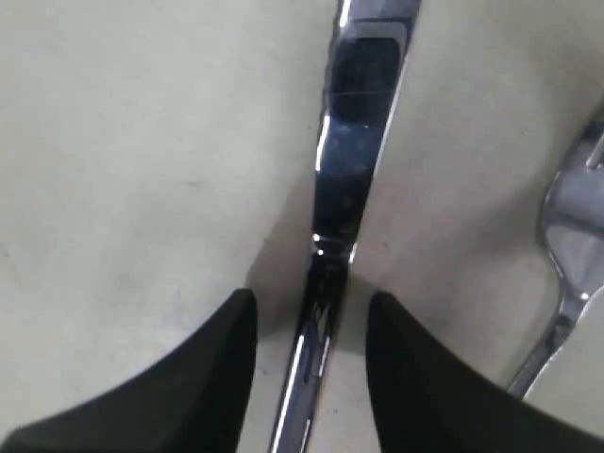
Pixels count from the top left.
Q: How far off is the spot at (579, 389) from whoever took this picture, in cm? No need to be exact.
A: 12 cm
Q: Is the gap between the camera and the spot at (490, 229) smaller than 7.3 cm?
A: no
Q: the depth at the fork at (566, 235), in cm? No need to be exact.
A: 11 cm
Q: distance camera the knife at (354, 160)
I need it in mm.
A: 111 mm
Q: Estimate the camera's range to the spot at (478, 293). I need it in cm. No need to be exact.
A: 12 cm
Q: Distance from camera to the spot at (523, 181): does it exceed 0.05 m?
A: yes
